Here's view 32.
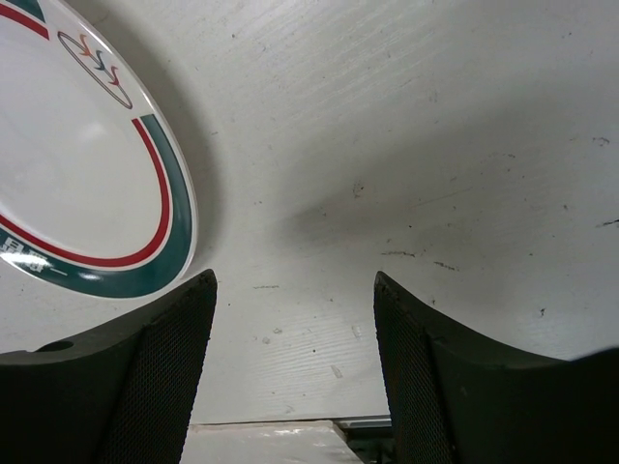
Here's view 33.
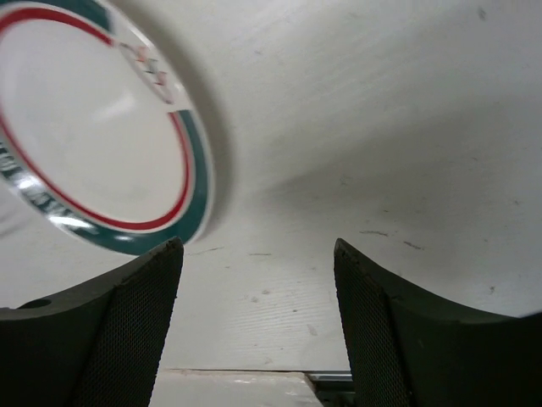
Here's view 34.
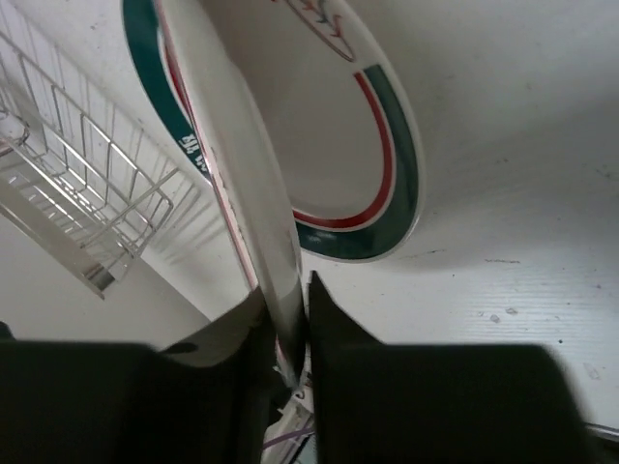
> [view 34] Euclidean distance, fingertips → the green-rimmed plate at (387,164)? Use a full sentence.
Measured at the fingertips, my distance to the green-rimmed plate at (387,164) is 6.6 cm.
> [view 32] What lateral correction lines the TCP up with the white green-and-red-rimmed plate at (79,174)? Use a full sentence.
I need to move sideways to line up with the white green-and-red-rimmed plate at (79,174), and the move is 11.4 cm left.
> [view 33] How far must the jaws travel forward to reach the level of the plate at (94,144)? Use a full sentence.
Ignoring sideways offset, the plate at (94,144) is ahead of the fingertips along the approach axis by 8.5 cm.
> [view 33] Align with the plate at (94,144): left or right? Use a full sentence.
To bring the tool in line with the plate at (94,144), nudge it left.
